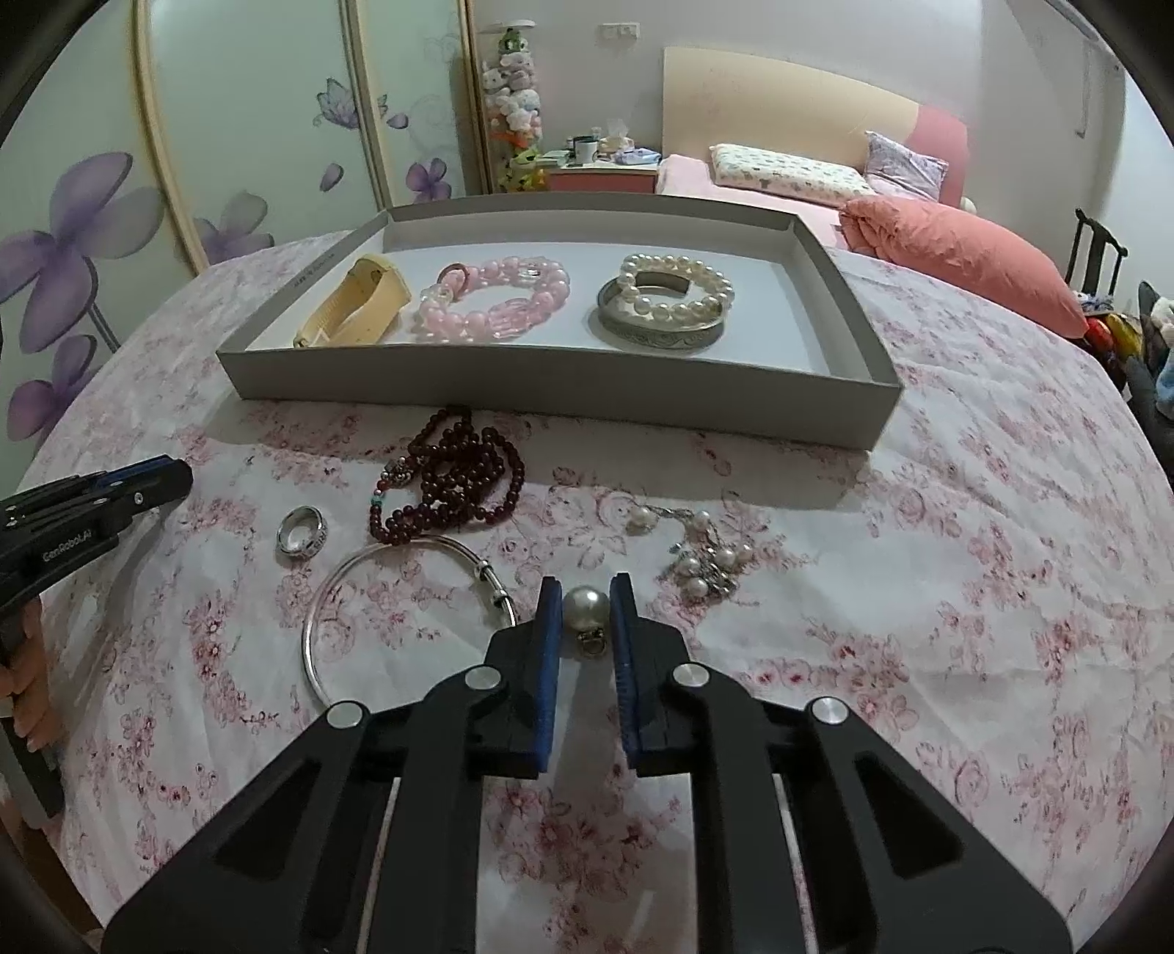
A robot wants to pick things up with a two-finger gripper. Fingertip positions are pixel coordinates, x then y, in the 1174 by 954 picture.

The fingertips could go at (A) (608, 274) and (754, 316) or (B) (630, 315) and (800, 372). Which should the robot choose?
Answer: A

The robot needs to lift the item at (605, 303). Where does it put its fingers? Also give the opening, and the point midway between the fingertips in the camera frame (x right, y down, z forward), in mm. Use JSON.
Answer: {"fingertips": [[595, 283], [750, 316]], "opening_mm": 88, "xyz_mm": [45, -97, 228]}

